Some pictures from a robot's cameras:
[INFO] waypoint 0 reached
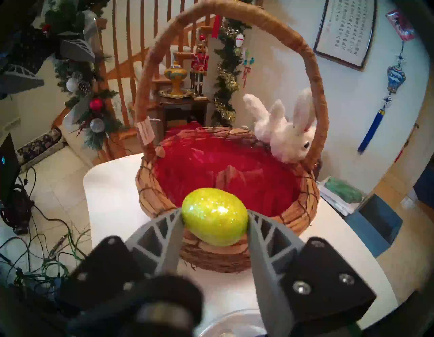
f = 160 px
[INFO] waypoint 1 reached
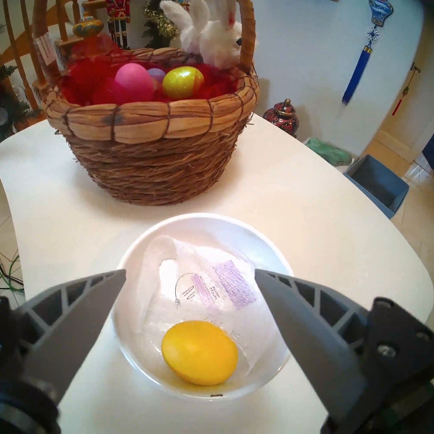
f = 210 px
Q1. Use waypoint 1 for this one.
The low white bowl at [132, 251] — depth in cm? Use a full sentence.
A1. The camera is separated from the low white bowl at [132, 251] by 16.6 centimeters.

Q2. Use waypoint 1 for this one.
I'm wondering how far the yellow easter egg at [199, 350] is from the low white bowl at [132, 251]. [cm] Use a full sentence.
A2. Measured point to point, the low white bowl at [132, 251] and the yellow easter egg at [199, 350] are 8.6 centimeters apart.

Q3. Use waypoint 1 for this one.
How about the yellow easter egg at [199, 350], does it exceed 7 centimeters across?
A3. no

